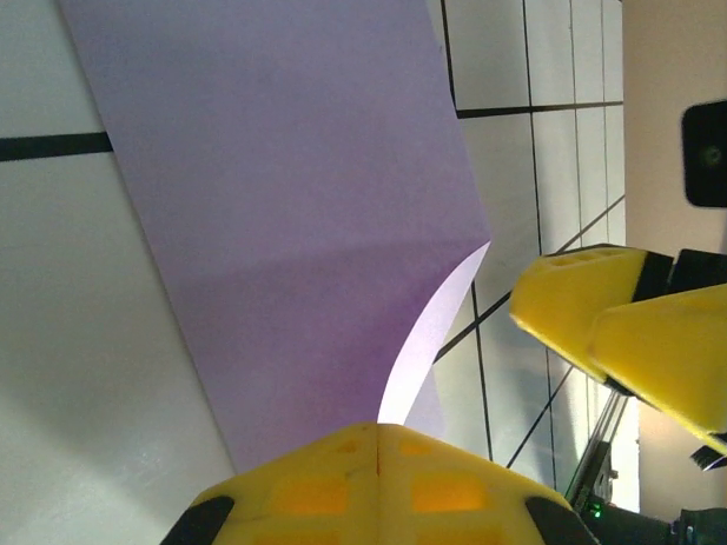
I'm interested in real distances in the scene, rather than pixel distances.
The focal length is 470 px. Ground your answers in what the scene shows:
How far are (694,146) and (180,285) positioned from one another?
199 mm

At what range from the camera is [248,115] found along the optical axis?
122 mm

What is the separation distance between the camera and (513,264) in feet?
0.883

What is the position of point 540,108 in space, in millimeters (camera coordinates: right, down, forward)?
(113, -104, 297)

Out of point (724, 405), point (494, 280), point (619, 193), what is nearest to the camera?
point (724, 405)

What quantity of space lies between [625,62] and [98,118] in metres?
0.618

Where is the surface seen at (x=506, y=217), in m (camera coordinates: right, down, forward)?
(0.079, -0.031, 0.258)

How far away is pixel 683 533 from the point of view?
0.342 metres

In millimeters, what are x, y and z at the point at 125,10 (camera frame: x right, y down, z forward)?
(-50, -55, 98)

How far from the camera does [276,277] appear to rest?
0.129 m

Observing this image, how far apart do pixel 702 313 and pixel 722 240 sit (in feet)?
1.754

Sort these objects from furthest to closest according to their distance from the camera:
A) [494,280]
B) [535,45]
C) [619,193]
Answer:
[619,193] → [535,45] → [494,280]

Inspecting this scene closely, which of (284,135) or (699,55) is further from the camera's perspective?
(699,55)

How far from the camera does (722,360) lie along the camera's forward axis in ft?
0.392

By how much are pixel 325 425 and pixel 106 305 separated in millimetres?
70

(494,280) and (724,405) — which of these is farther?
(494,280)

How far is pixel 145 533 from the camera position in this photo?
0.104 m

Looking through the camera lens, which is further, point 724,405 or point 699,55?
point 699,55

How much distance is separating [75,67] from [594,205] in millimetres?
418

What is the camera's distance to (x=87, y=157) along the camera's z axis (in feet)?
0.305

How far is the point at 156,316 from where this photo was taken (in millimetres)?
105

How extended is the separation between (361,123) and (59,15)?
0.273ft

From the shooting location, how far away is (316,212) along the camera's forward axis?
0.138m
